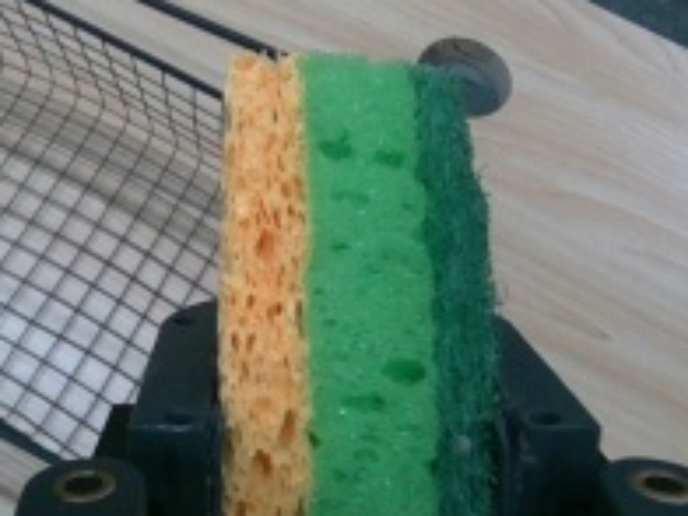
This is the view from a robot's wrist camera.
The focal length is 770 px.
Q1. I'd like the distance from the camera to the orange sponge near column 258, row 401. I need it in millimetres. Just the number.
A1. 75

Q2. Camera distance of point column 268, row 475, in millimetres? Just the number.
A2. 72

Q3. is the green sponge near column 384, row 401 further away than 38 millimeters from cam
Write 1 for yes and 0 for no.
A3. 1

